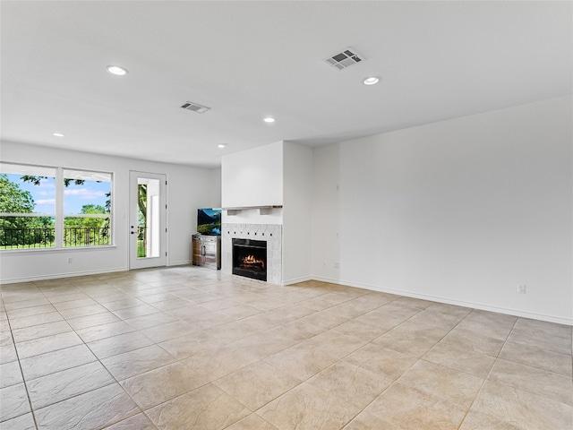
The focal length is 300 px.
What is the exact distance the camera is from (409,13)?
2.20 meters

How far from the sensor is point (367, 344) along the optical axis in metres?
3.12

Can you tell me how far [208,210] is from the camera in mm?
8883

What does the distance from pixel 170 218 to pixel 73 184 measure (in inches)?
91.8

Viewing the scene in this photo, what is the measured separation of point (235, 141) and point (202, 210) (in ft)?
11.8

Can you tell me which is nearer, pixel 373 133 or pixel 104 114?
pixel 104 114

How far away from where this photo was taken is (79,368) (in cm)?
261

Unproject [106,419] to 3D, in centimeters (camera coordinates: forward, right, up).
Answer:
(194, -115, -130)

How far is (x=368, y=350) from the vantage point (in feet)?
9.77

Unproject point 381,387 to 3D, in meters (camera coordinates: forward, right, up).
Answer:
(2.34, 0.73, -1.32)

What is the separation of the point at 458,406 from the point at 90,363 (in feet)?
9.83

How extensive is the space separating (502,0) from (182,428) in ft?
11.4

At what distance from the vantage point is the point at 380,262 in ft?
17.7

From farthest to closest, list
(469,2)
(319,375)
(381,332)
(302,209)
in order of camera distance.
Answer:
(302,209) > (381,332) > (319,375) > (469,2)

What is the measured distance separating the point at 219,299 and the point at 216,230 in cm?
381

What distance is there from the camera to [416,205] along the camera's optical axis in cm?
497

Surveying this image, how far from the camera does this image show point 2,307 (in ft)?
14.3

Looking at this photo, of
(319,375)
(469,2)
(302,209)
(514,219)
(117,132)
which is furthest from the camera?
(302,209)

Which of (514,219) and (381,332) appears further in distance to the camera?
(514,219)

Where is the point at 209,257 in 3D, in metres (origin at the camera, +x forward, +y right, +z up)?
(8.11, -2.06, -1.13)

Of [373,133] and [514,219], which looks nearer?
[514,219]

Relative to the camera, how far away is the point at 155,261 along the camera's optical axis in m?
8.10

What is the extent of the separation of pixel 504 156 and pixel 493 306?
2078 millimetres
